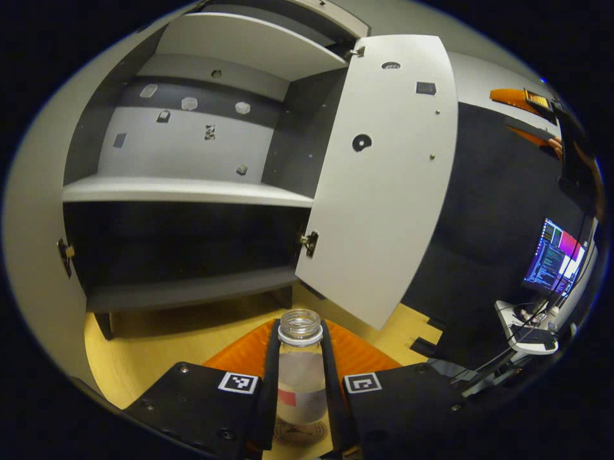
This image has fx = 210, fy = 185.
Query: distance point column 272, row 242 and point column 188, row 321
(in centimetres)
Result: 31.1 cm.
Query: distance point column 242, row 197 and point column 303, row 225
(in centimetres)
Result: 17.8 cm.
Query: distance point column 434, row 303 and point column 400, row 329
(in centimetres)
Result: 64.8 cm.
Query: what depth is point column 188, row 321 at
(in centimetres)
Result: 33.7 cm.
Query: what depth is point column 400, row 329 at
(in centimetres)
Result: 45.2 cm.
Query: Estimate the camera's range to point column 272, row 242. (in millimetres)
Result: 536 mm.
